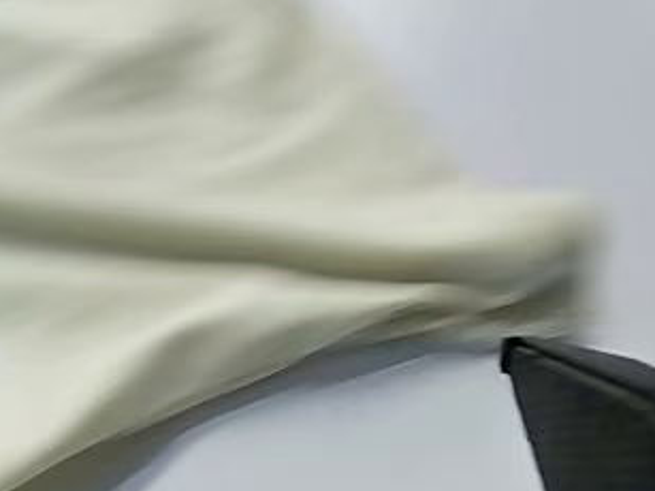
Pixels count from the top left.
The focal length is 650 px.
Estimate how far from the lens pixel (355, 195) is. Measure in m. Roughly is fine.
0.24 m
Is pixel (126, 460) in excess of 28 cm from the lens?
No
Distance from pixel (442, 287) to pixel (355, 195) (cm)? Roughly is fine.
5 cm
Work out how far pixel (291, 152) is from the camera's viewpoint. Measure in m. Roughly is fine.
0.24 m
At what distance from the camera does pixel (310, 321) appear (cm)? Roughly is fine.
19 cm
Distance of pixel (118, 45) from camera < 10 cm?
No
